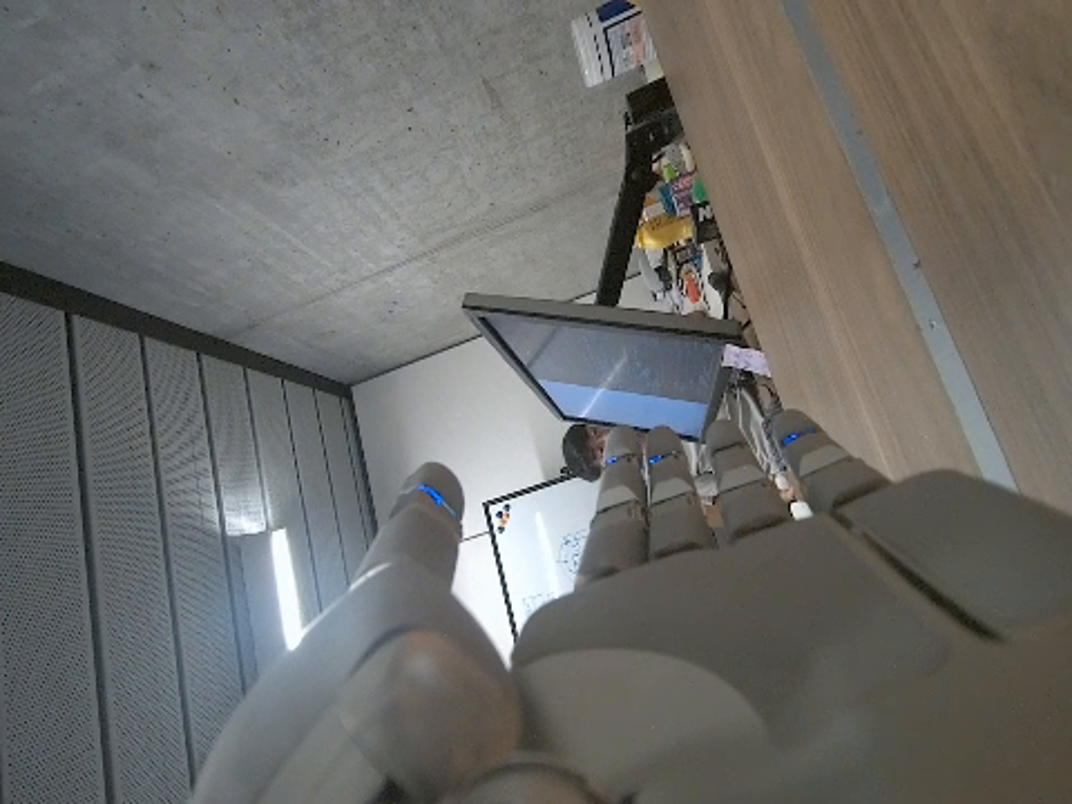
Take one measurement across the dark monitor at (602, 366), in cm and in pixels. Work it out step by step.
Actual size ≈ 36.1 cm
Edges: (502, 353), (725, 382)
Size in pixels = √((725 − 502)² + (382 − 353)²) = 225 px
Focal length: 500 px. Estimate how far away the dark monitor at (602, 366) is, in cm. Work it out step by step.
Distance = focal length × actual size ÷ size in pixels = 500 × 36.1 ÷ 225 = 80.2 cm
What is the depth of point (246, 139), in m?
1.151
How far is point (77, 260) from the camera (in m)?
1.349
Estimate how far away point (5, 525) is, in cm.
112.5
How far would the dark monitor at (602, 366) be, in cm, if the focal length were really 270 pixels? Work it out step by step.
Distance = focal length × actual size ÷ size in pixels = 270 × 36.1 ÷ 225 = 43.3 cm
